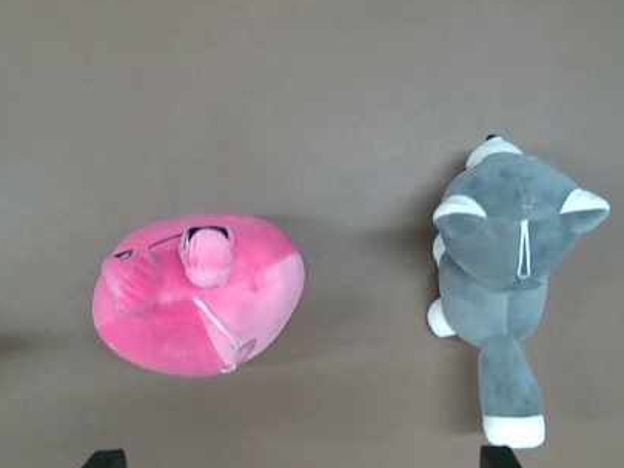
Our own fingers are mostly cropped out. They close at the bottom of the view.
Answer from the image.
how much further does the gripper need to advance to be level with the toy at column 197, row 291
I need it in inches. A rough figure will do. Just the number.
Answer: 12
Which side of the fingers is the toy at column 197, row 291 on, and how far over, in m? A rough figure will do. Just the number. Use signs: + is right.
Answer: -0.10
